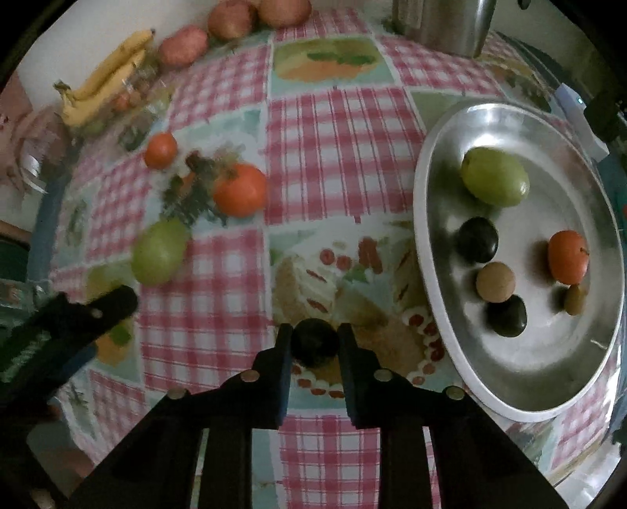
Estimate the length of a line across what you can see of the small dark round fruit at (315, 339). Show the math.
Physical size: about 2.5 cm
Endpoints: (315, 318), (315, 367)
Size in the image = 367 - 318 = 49 px
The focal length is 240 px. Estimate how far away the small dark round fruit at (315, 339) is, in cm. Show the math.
Depth = focal length * physical size / size in the image = 240 * 2.5 / 49 = 12.2 cm
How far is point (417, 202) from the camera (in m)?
0.110
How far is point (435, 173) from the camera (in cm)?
11.8
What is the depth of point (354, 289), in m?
0.140
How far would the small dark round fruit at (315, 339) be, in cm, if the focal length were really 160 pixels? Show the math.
Depth = focal length * physical size / size in the image = 160 * 2.5 / 49 = 8.2 cm
